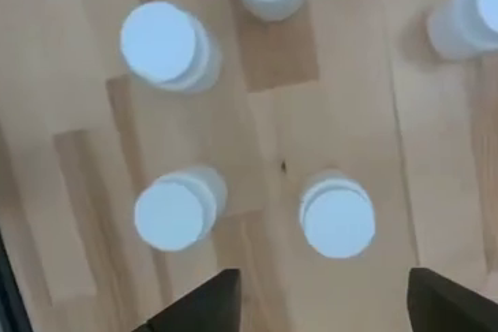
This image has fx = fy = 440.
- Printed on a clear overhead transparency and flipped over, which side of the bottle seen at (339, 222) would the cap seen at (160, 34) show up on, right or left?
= right
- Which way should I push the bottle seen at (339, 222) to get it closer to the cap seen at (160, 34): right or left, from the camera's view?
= left
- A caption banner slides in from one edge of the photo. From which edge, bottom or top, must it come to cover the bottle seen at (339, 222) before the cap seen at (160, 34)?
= bottom
